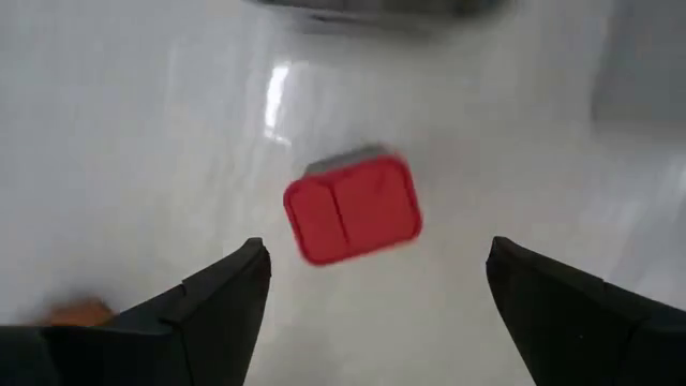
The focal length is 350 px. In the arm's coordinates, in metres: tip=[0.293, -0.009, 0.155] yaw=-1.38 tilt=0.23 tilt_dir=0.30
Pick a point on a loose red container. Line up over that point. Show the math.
Loose red container: pixel (353, 209)
Going straight down, the gripper lands at: (370, 219)
Gap right in the picture: about -0.008 m
Gap up in the picture: about 0.005 m
Picture right, in the arm's axes = (cos(yaw), sin(yaw)) = (cos(-1.38), sin(-1.38)) = (0.190, -0.982)
Picture up, in the arm's axes = (-sin(yaw), cos(yaw)) = (0.982, 0.190)
Move = gap right * picture right + gap up * picture up = -0.008 * (0.190, -0.982) + 0.005 * (0.982, 0.190) = (0.003, 0.009) m
Goal = tip + move = (0.293, -0.009) + (0.003, 0.009) = (0.296, 0.000) m
Distance to move = sqrt(0.003^2 + 0.009^2) = 0.009 m
Lined up already (within 0.02 m)? 0.009 < 0.02, so yes
